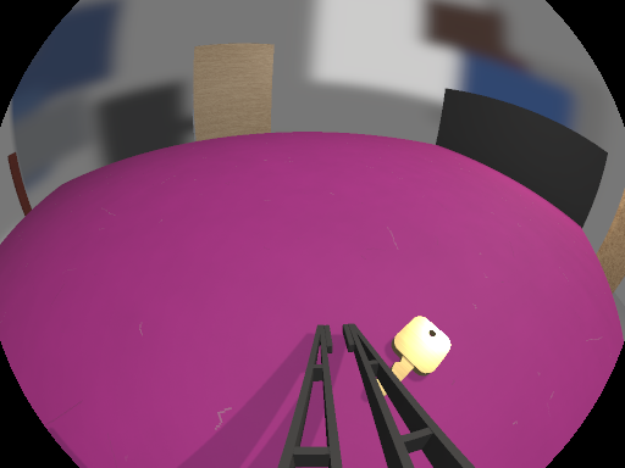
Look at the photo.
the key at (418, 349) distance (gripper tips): 3.8 cm
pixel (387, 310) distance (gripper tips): 3.0 cm
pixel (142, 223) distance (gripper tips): 18.1 cm
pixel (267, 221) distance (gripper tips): 9.9 cm
